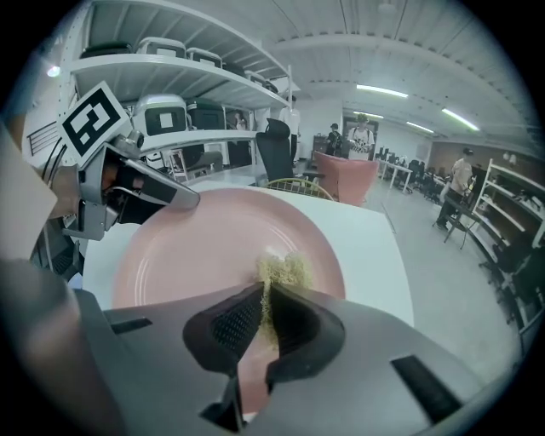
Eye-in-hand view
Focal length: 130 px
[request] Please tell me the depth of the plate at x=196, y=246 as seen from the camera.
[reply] The plate at x=196, y=246 sits about 158 mm away.
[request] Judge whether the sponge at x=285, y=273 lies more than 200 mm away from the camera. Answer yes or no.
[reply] No
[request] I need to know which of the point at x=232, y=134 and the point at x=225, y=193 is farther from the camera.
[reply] My answer is the point at x=232, y=134.
